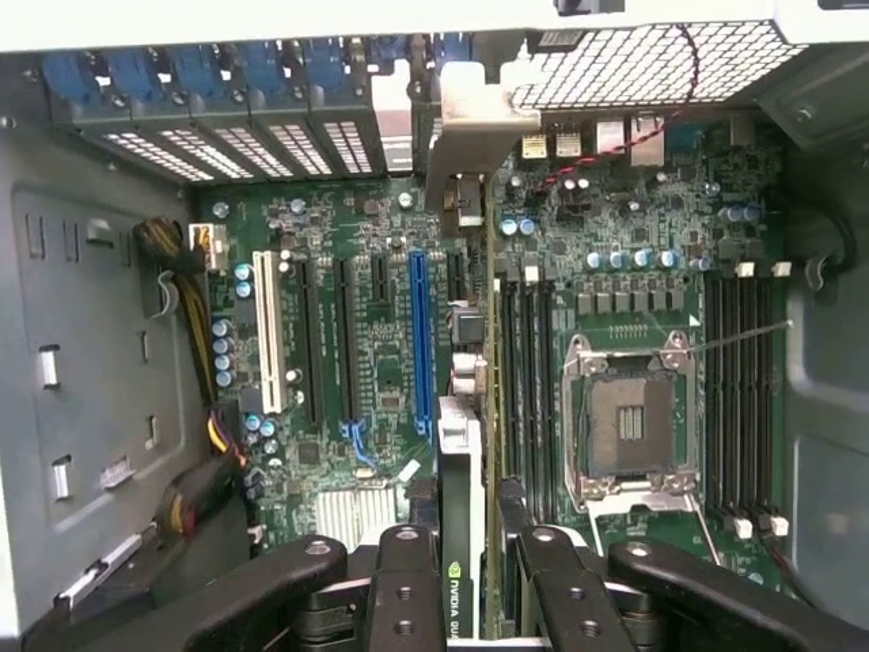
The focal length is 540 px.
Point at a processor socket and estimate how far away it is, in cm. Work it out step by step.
Pixel: (630, 421)
Endpoints: (627, 351), (633, 494)
Apparent size = √((633 - 627)² + (494 - 351)²) = 143 px
Actual size ≈ 8.1 cm
Depth = focal length · actual size / apparent size = 540 · 8.1 / 143 = 30.6 cm
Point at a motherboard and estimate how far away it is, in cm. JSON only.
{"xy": [382, 367], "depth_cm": 29.8}
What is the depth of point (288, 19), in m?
0.14
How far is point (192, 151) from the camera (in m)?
0.22
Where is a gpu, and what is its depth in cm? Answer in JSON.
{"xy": [458, 535], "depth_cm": 13.8}
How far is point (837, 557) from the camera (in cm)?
27.6
